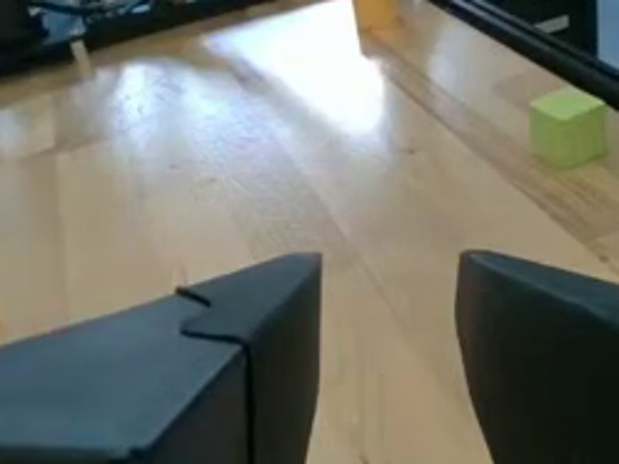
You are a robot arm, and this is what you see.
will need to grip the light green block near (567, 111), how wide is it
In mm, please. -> 39
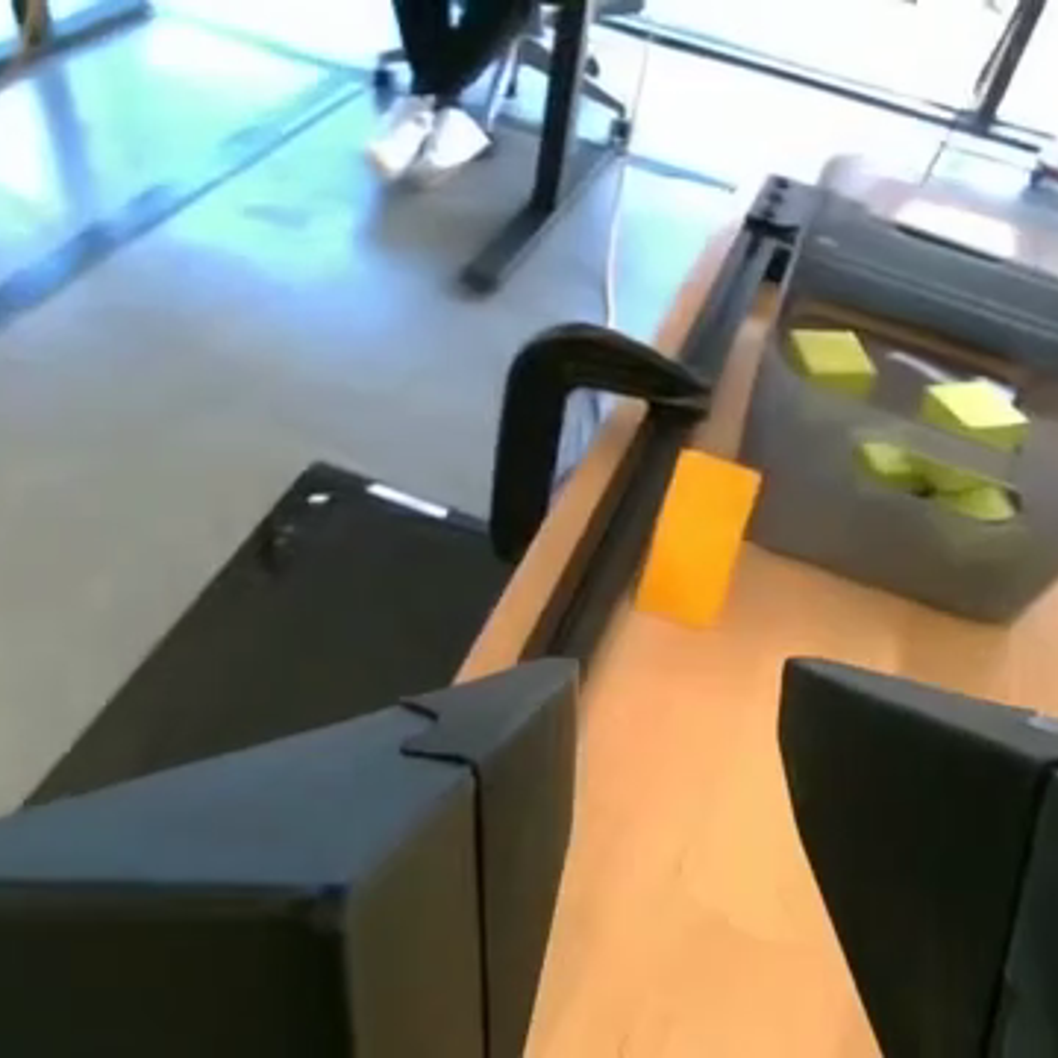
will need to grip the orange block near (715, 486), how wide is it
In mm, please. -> 32
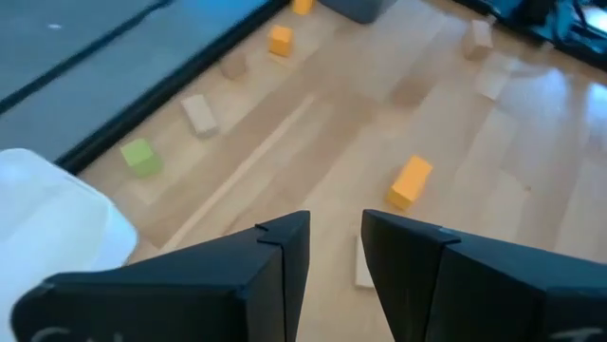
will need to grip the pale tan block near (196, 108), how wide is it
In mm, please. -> 30
